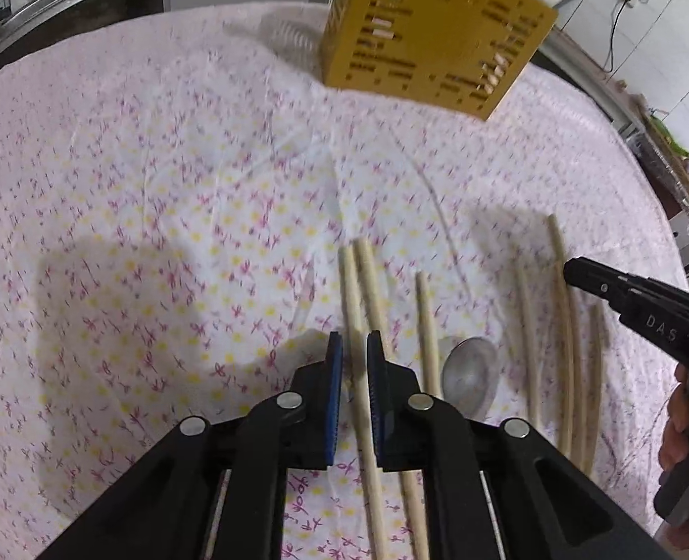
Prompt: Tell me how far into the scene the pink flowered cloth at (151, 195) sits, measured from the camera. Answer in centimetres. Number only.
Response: 13.6

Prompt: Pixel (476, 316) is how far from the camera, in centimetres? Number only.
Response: 15.7

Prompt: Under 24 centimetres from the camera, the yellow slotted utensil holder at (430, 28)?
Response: yes

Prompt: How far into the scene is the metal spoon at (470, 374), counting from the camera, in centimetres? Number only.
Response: 14.1

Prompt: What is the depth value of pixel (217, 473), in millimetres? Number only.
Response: 63

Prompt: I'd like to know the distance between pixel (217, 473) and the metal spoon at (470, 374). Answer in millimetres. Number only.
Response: 122

